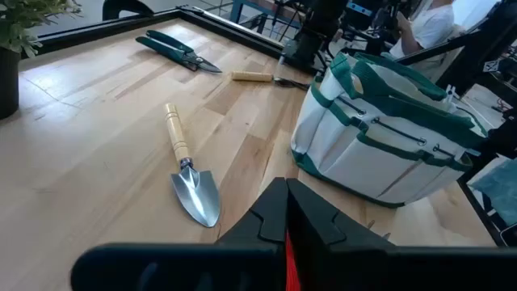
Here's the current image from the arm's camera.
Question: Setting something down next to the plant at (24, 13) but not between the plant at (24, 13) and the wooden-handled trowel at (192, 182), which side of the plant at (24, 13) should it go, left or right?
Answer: left

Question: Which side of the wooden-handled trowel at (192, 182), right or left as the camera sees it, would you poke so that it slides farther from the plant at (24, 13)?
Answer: left

